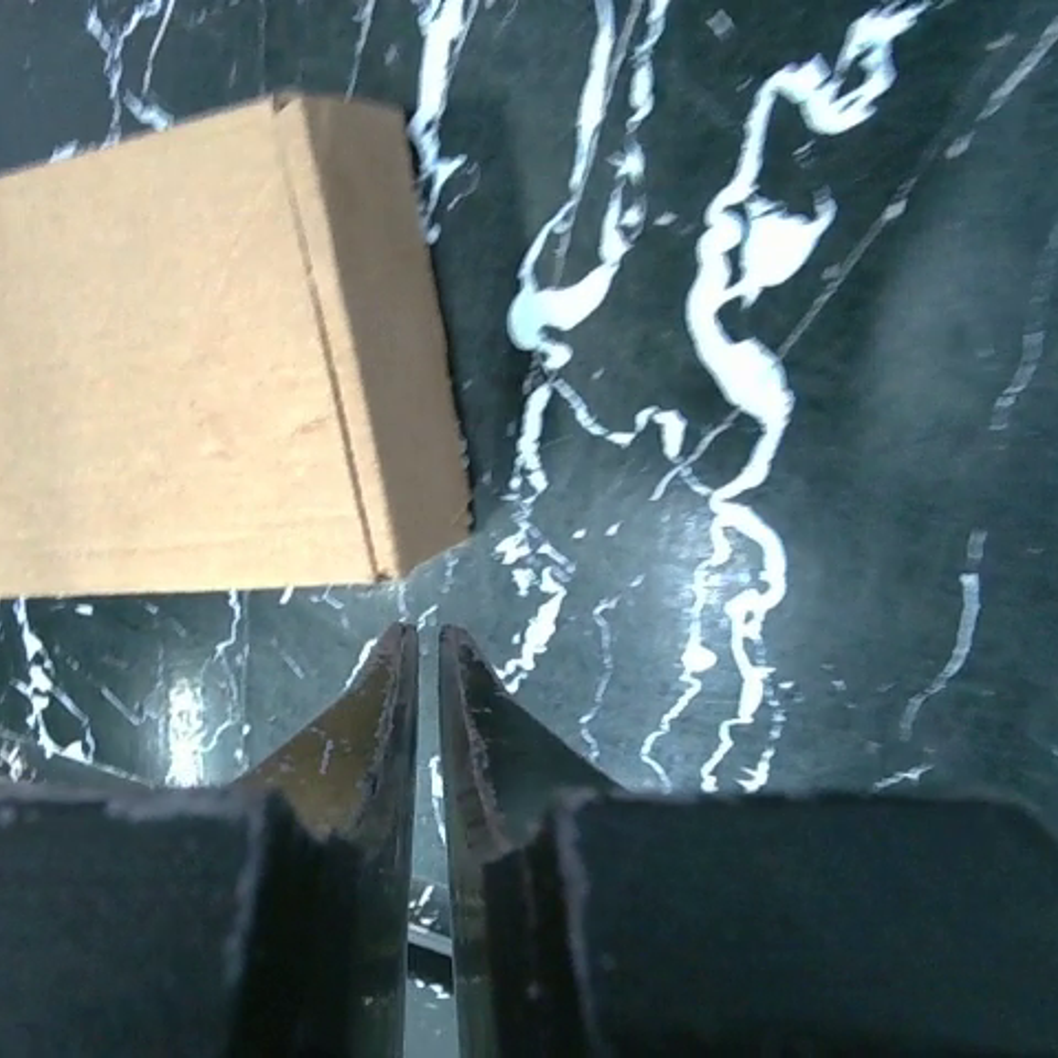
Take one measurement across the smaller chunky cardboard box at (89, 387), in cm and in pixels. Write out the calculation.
Actual size: about 9.0 cm
Opposite edges: (47, 166), (129, 590)
Size in pixels = sqrt((129 - 47)^2 + (590 - 166)^2) = 432 px
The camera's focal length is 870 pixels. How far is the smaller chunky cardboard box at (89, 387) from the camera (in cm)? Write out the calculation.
Distance = focal length * actual size / size in pixels = 870 * 9.0 / 432 = 18.1 cm
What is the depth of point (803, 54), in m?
0.16
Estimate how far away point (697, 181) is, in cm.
17.7
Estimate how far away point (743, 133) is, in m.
0.17
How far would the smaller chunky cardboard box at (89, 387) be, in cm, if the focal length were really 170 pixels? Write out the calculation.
Distance = focal length * actual size / size in pixels = 170 * 9.0 / 432 = 3.5 cm
